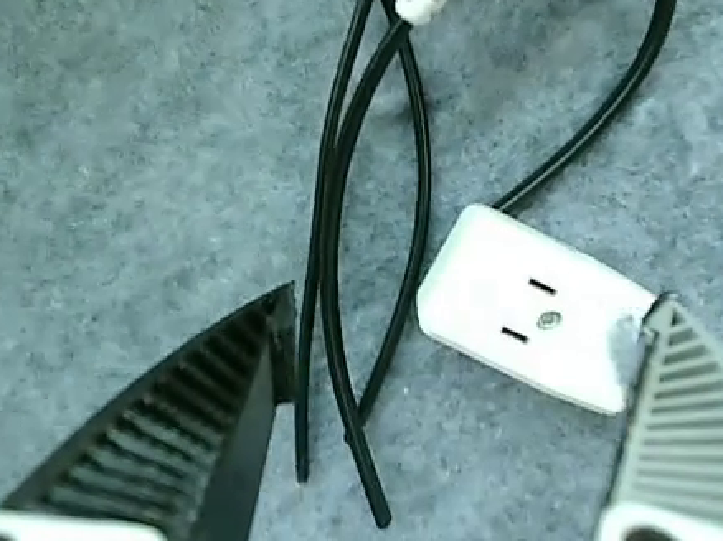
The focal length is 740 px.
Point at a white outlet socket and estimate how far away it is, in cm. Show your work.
Pixel: (524, 307)
Edge pixels: (508, 374), (571, 247)
Apparent span = √((571 - 508)² + (374 - 247)²) = 142 px
Real span ≈ 3.0 cm
Distance = focal length × real span / apparent span = 740 × 3.0 / 142 = 15.6 cm
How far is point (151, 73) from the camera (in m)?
0.193
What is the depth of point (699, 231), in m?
0.167
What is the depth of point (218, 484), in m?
0.089
